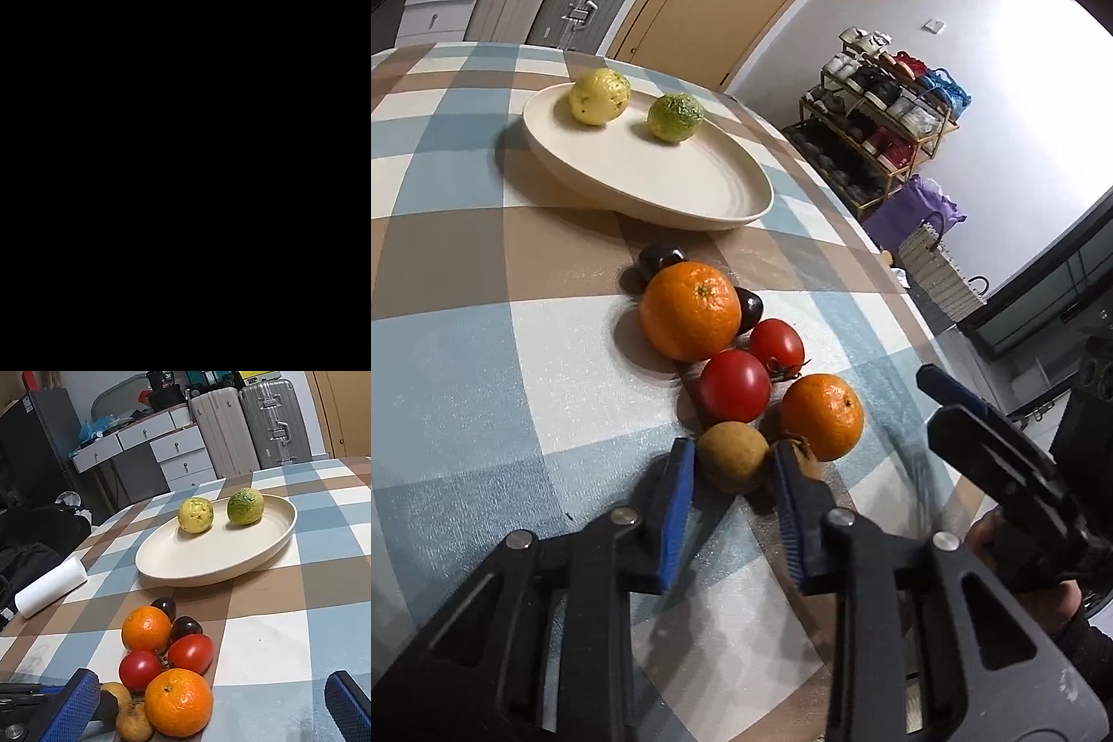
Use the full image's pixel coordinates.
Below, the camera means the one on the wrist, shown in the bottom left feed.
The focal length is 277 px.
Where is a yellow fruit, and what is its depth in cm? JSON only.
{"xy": [195, 515], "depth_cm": 34.5}
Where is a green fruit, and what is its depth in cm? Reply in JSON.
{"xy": [245, 506], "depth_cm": 32.1}
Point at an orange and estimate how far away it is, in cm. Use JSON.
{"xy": [180, 703], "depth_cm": 14.0}
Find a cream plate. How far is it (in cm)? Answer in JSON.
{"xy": [199, 561], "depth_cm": 31.3}
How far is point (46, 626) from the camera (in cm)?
32.8
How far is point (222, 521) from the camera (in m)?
0.38
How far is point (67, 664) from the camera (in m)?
0.25
